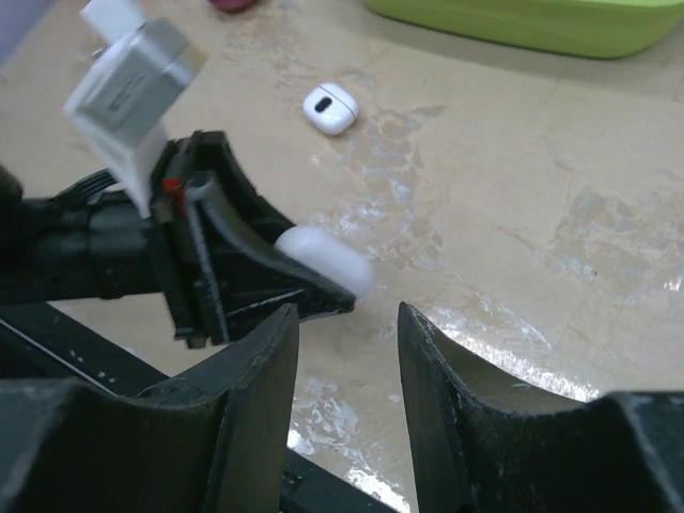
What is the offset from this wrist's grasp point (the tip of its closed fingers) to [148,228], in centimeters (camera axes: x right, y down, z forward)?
(-9.0, -3.4, 4.0)

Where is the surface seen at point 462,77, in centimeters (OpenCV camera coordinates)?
(11.0, -18.3, 41.3)

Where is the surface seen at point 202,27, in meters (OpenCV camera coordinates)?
(-0.180, -0.286, 0.505)

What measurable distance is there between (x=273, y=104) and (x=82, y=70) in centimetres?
27.4

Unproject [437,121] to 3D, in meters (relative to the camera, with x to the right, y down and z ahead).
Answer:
(0.083, -0.136, 0.401)

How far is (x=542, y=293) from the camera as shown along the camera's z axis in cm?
33.1

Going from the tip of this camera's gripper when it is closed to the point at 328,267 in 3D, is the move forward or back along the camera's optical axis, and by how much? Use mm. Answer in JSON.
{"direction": "forward", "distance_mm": 98}

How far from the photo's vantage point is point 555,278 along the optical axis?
13.13 inches

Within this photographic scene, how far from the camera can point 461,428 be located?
0.068 metres

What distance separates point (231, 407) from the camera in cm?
7.0

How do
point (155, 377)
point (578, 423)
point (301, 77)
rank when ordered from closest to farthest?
point (578, 423) < point (155, 377) < point (301, 77)

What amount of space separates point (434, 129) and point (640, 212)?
18.8 centimetres

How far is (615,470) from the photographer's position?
0.035 metres

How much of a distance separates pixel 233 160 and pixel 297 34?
31.4 cm

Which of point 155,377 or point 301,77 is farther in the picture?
point 301,77

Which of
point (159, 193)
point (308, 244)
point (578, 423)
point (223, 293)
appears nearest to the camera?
point (578, 423)

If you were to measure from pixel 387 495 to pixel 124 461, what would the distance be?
305 millimetres

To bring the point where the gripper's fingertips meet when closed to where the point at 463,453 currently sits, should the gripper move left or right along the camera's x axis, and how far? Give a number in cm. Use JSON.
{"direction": "right", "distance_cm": 1.9}

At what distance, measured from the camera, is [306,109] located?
41.2cm

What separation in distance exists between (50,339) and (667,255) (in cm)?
54.6

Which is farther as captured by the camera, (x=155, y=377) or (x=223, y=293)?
(x=155, y=377)

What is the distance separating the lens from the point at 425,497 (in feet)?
0.325

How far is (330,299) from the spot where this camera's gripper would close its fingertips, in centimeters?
10.3

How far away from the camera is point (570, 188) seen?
35.6cm

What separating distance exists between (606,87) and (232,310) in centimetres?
38.4

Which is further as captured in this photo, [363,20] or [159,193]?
[363,20]

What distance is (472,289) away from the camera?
34.3 cm
